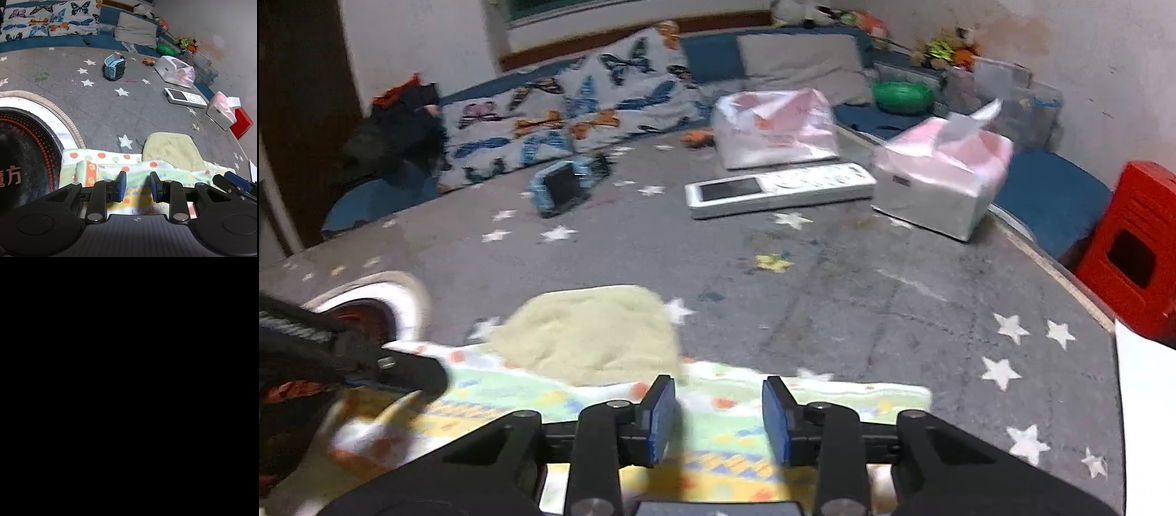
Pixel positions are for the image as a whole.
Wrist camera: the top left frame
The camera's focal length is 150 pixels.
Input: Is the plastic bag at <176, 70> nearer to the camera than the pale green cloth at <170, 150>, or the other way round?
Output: Going with the pale green cloth.
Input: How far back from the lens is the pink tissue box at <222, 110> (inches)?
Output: 14.2 inches.
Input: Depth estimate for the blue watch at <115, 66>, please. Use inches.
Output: Its depth is about 11.3 inches.
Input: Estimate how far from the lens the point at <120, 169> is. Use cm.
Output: Approximately 16.3 centimetres.
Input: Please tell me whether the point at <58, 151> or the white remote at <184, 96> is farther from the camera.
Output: The white remote at <184, 96> is further.
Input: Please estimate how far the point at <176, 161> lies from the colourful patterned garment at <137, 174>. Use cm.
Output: It comes to 7.7 centimetres.
